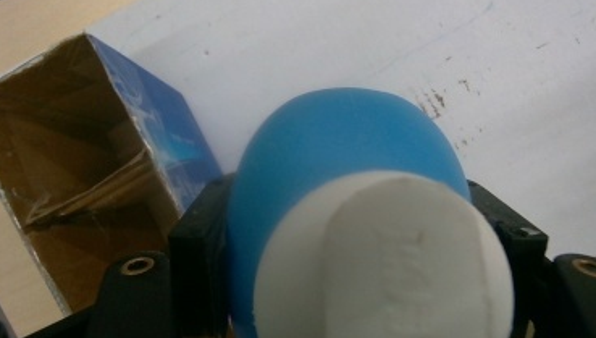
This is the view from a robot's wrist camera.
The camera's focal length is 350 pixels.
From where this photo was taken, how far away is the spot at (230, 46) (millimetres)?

399 mm

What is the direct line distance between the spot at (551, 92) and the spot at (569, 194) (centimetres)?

11.7 cm

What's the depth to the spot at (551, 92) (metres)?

0.387 m

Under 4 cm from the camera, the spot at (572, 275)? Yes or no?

No

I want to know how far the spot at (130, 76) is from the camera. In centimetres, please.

26.7 cm

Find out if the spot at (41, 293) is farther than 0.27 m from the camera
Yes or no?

Yes

